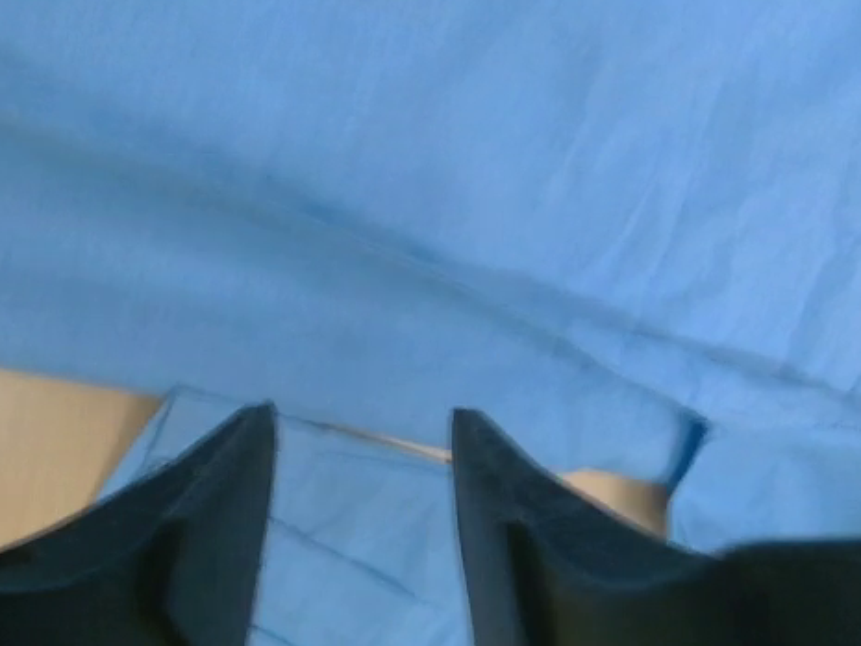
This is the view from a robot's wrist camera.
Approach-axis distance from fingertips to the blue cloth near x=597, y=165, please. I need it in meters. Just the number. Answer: 0.134
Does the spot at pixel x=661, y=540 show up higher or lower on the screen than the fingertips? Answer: lower
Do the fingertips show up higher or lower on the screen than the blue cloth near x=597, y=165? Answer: lower
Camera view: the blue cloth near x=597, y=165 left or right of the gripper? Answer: right
